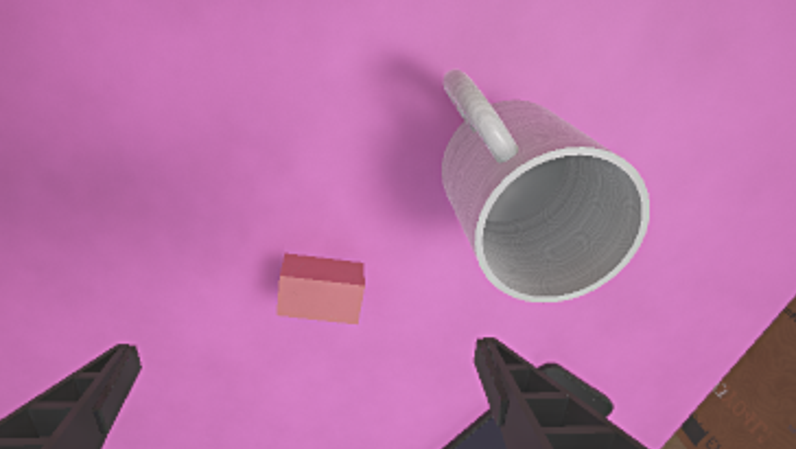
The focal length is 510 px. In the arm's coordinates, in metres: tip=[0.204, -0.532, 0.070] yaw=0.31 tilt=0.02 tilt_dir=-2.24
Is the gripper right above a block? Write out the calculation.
Block: at (320, 290)
Where the gripper would land: (325, 176)
Error right in the image ≈ -0.003 m
Error up in the image ≈ -0.059 m
Image right, in the arm's axes = (cos(yaw), sin(yaw)) = (cos(0.31), sin(0.31)) = (0.952, 0.305)
Image up, in the arm's axes = (-sin(yaw), cos(yaw)) = (-0.305, 0.952)
Move = error right · image right + error up · image up = -0.003 · (0.952, 0.305) + (-0.059) · (-0.305, 0.952) = (0.015, -0.057) m
Goal = tip + move = (0.204, -0.532) + (0.015, -0.057) = (0.219, -0.589) m
Length of the move = √(0.015² + (-0.057)²) = 0.059 m
Lined up (within 0.02 m)? 0.059 ≥ 0.02, so no
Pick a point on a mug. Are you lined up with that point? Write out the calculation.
Mug: at (549, 206)
Where the gripper would land: (325, 176)
Error right in the image ≈ 0.127 m
Error up in the image ≈ -0.013 m
Image right, in the arm's axes = (cos(yaw), sin(yaw)) = (cos(0.31), sin(0.31)) = (0.952, 0.305)
Image up, in the arm's axes = (-sin(yaw), cos(yaw)) = (-0.305, 0.952)
Move = error right · image right + error up · image up = 0.127 · (0.952, 0.305) + (-0.013) · (-0.305, 0.952) = (0.125, 0.026) m
Goal = tip + move = (0.204, -0.532) + (0.125, 0.026) = (0.329, -0.506) m
Length of the move = √(0.125² + 0.026²) = 0.128 m
Lined up (within 0.02 m)? 0.128 ≥ 0.02, so no
